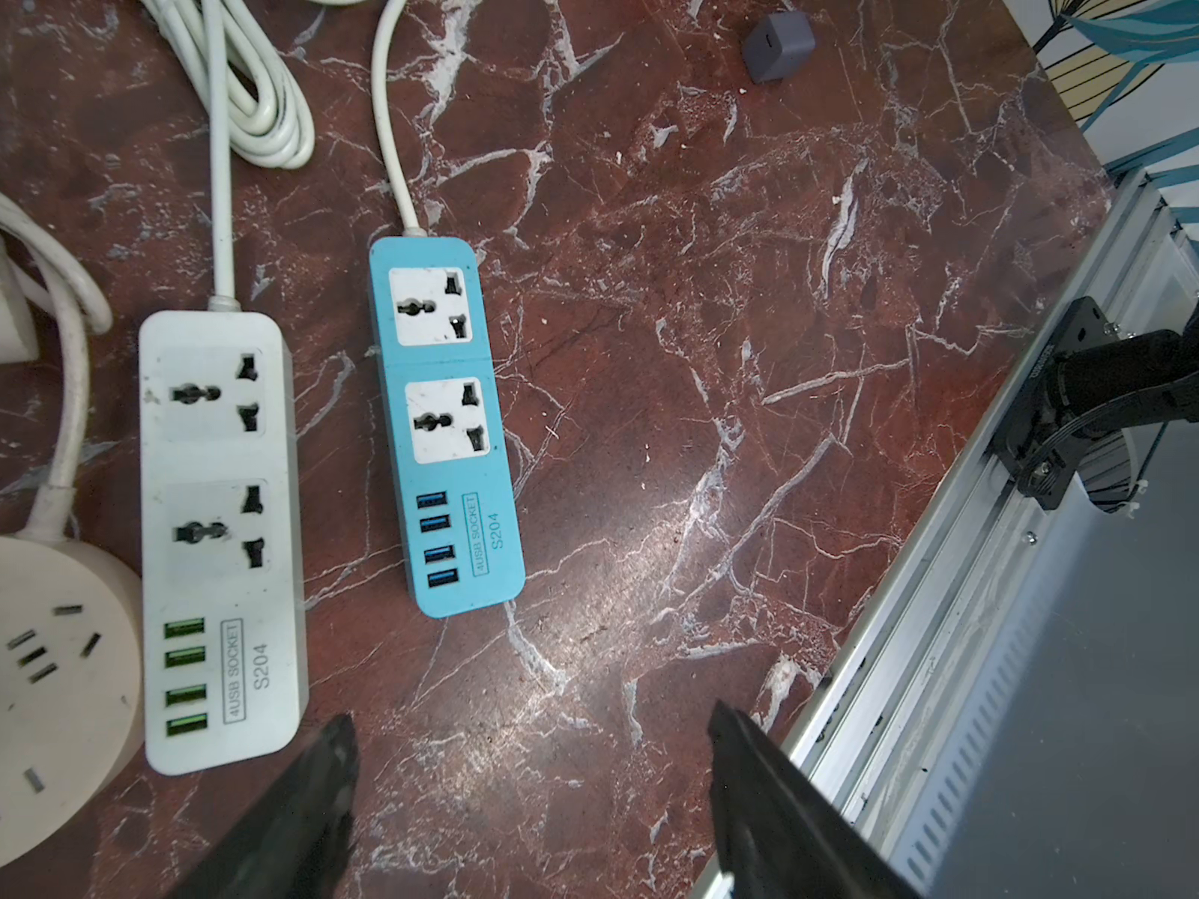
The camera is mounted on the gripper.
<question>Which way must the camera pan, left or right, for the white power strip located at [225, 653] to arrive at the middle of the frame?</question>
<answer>Left</answer>
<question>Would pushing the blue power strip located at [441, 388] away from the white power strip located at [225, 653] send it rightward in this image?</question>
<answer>Yes</answer>
